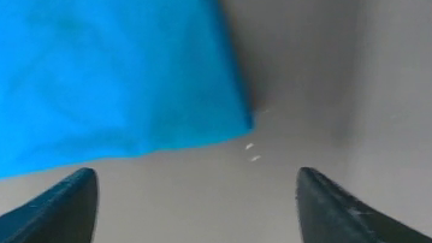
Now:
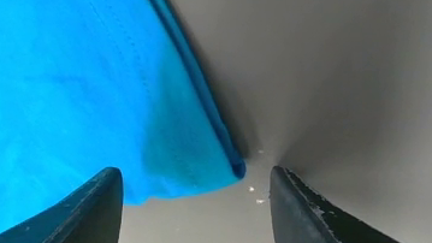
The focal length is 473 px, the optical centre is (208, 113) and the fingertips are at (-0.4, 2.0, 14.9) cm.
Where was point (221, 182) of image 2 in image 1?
[232, 133]
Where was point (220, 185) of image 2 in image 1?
[231, 137]
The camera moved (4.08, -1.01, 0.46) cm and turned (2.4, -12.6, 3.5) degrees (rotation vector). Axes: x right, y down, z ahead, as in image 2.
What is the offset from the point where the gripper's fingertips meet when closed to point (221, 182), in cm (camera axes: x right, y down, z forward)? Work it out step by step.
In image 1: (232, 133)
Lens distortion: small
Corrected for the turn = (232, 133) rotated by (-2.4, 12.6, -3.5) degrees = (341, 149)
Disparity in x = 341 − 221 = 120 px
Pixels from centre = 341 − 208 = 133 px
Depth = (focal length × move right − pixels from centre × move ahead) ÷ disparity = (473 × 4.08 − 133 × 0.46) ÷ 120 = (1929.84 − 61.18) ÷ 120 = 1868.66 ÷ 120 = 15.6 cm
Right of the camera = (x − centre x) × depth ÷ focal length = (221 − 208) × 15.6 ÷ 473 = 0.4 cm
Down from the camera = (y − centre y) × depth ÷ focal length = (182 − 113) × 15.6 ÷ 473 = 2.3 cm
From the fingertips = (right, down, depth) − fingertips = (0.4, 2.3, 15.6) − (-0.4, 2.0, 14.9) = (0.8, 0.3, 0.7) cm
Between the fingers? yes
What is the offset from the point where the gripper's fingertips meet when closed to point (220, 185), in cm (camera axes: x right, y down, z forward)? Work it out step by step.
In image 1: (231, 137)
Lens distortion: small
Corrected for the turn = (231, 137) rotated by (-2.4, 12.6, -3.5) degrees = (340, 153)
Disparity in x = 340 − 220 = 120 px
Pixels from centre = 340 − 208 = 132 px
Depth = (focal length × move right − pixels from centre × move ahead) ÷ disparity = (473 × 4.08 − 132 × 0.46) ÷ 120 = (1929.84 − 60.72) ÷ 120 = 1869.12 ÷ 120 = 15.6 cm
Right of the camera = (x − centre x) × depth ÷ focal length = (220 − 208) × 15.6 ÷ 473 = 0.4 cm
Down from the camera = (y − centre y) × depth ÷ focal length = (185 − 113) × 15.6 ÷ 473 = 2.4 cm
From the fingertips = (right, down, depth) − fingertips = (0.4, 2.4, 15.6) − (-0.4, 2.0, 14.9) = (0.8, 0.4, 0.7) cm
Between the fingers? yes
